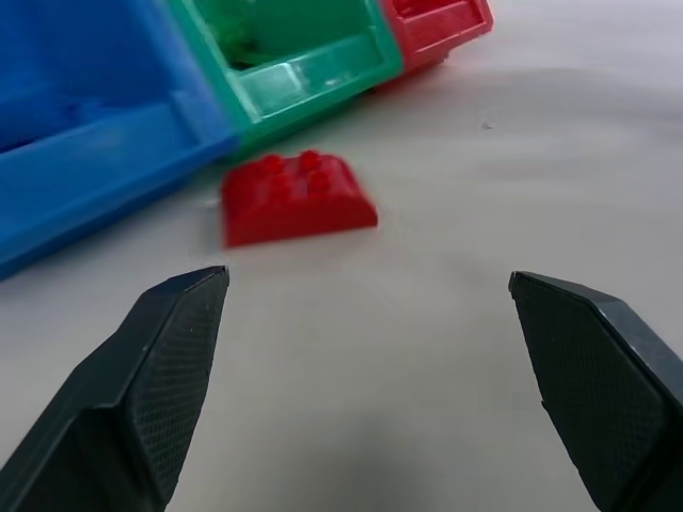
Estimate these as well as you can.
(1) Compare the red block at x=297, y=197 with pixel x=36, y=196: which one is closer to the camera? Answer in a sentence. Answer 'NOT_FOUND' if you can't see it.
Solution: Of the red block at x=297, y=197 and pixel x=36, y=196, the lower depth value goes to pixel x=36, y=196.
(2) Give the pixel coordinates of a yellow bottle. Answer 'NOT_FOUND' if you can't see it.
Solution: NOT_FOUND
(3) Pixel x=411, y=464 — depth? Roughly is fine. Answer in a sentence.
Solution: Seen from the camera, pixel x=411, y=464 lies at a depth of 0.10 meters.
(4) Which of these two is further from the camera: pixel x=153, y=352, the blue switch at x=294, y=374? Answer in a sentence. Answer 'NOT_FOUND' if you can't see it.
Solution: NOT_FOUND
